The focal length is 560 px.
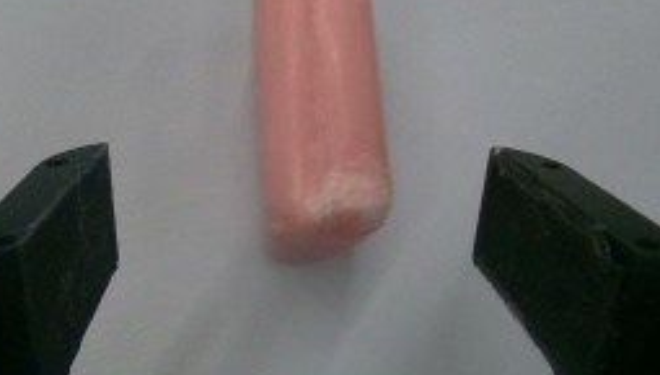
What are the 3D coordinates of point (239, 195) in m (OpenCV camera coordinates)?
(-0.029, 0.003, 0.178)

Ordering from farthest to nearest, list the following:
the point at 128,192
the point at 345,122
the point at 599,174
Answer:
the point at 599,174 → the point at 128,192 → the point at 345,122

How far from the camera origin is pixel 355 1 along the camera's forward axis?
14.1 cm

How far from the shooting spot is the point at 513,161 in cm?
10.5

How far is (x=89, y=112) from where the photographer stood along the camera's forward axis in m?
0.18

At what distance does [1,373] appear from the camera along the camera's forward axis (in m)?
0.07

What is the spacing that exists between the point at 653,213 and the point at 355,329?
10.5 cm

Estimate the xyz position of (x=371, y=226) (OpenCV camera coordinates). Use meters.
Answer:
(0.009, 0.009, 0.131)

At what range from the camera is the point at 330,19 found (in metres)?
0.14

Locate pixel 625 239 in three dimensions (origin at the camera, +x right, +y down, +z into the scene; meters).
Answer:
(0.039, 0.007, 0.079)

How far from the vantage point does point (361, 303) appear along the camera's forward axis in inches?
6.87

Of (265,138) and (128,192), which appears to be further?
(128,192)

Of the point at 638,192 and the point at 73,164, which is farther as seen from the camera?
the point at 638,192

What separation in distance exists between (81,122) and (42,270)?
11.6cm

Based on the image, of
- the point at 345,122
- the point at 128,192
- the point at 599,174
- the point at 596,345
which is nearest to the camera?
the point at 596,345

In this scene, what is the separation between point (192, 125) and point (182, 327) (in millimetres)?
65

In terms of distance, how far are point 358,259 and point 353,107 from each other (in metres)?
0.06

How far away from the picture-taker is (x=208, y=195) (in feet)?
0.58

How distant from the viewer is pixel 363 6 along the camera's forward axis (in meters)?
0.14

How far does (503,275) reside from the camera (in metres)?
0.10

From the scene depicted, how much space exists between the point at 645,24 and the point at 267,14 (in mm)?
148

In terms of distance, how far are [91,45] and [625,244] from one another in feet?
0.56

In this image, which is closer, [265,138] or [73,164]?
[73,164]
